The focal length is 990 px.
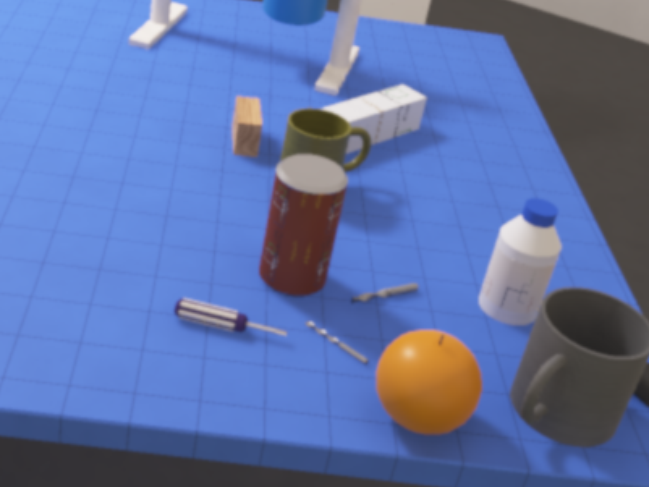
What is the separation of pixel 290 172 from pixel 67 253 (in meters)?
0.231

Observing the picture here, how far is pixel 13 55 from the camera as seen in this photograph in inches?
49.54

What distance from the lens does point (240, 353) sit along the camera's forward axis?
2.819 feet

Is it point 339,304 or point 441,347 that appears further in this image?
point 339,304

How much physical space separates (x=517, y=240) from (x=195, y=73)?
1.842 ft

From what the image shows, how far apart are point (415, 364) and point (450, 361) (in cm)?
2.8

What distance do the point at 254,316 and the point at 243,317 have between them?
0.106 feet

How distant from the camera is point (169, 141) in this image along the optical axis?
1142 mm

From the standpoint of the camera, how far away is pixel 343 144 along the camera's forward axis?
106.0 centimetres

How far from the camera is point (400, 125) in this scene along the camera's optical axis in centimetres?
124.5

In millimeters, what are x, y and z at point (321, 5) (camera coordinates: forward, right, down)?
(1294, -4, -313)

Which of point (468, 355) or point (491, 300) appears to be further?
point (491, 300)

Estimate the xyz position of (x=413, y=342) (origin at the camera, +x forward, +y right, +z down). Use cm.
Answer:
(79.6, 7.0, 7.8)

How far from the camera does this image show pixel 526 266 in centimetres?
92.8

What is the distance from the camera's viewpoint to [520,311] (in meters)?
0.957

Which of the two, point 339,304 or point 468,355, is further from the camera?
point 339,304

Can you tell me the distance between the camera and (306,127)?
1.104m
